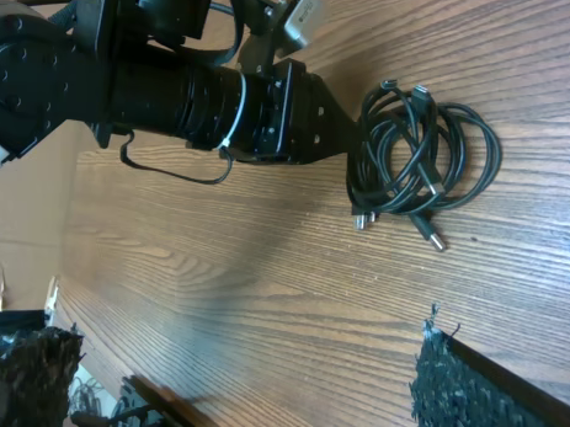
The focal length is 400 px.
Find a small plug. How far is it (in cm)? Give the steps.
Location: (421, 223)
Endpoints: (416, 214), (441, 250)
Apparent size = √((441 − 416)² + (250 − 214)²) = 44 px
Physical size ≈ 3.4 cm
Distance from the camera = focal length × physical size / apparent size = 400 × 3.4 / 44 = 30.9 cm
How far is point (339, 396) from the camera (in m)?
0.361
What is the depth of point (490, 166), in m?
0.294
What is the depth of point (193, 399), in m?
0.511
